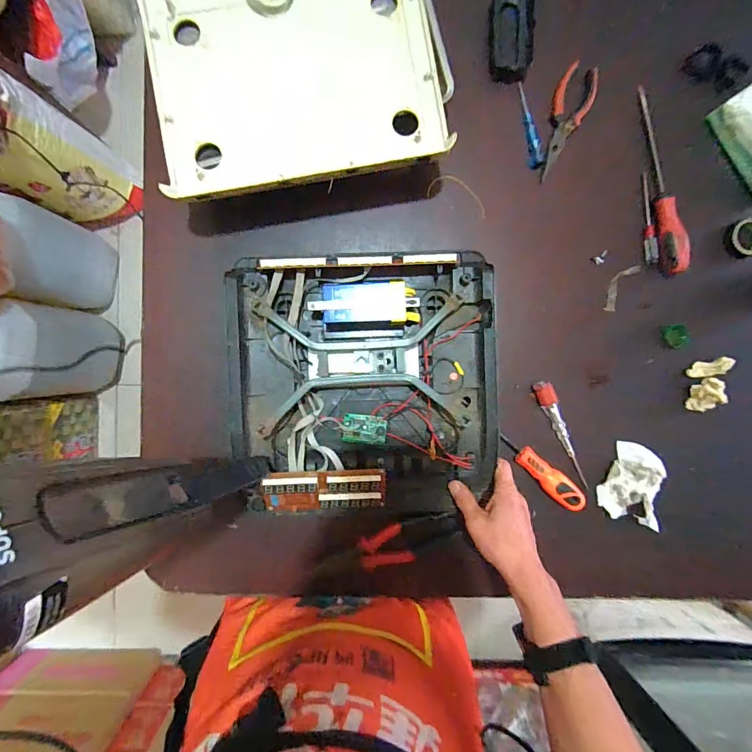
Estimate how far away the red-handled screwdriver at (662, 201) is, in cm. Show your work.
Edge pixels: (643, 87), (667, 275)
True span across the view ≈ 25.2 cm
Apparent span = √((667 - 643)² + (275 - 87)²) = 190 px
Focal length ≈ 410 px
Depth = focal length · true span / apparent span = 410 · 25.2 / 190 = 54.4 cm
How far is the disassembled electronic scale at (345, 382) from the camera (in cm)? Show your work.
Edge pixels: (229, 382), (496, 382)
True span across the view ≈ 33.9 cm
Apparent span = 496 - 229 = 267 px
Depth = focal length · true span / apparent span = 410 · 33.9 / 267 = 52.1 cm
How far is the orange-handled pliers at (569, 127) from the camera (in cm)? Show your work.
Edge pixels: (596, 67), (539, 181)
True span across the view ≈ 16.9 cm
Apparent span = √((596 - 539)² + (181 - 67)²) = 127 px
Depth = focal length · true span / apparent span = 410 · 16.9 / 127 = 54.6 cm
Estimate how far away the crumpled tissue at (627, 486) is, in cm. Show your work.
Edge pixels: (636, 443), (613, 519)
True span across the view ≈ 10.6 cm
Apparent span = √((636 - 613)² + (519 - 443)²) = 79 px
Depth = focal length · true span / apparent span = 410 · 10.6 / 79 = 55.0 cm
